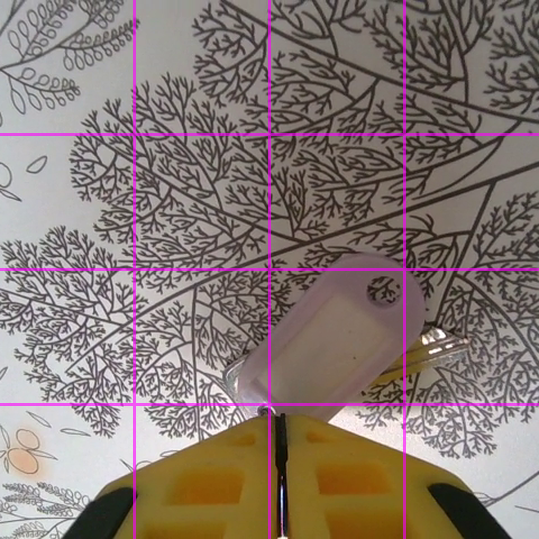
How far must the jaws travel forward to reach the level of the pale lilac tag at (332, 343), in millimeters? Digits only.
6
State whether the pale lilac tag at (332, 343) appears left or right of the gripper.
right
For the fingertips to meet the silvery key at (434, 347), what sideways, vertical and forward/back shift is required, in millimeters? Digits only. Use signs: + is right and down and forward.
(31, -21, 3)
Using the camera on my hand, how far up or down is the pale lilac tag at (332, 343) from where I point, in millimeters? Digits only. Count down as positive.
-20
